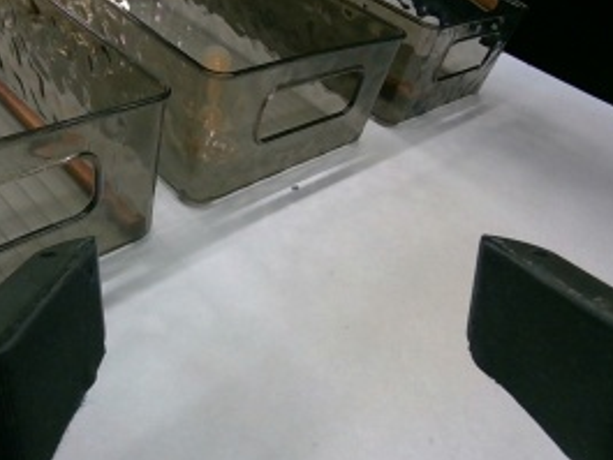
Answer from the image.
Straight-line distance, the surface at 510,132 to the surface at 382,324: 26.2 cm.
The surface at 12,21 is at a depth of 25.5 cm.
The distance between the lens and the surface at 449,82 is 40.2 cm.
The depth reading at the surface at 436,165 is 35.9 cm.
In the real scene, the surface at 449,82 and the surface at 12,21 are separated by 30.7 cm, point to point.
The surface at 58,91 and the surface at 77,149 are 10.2 cm apart.
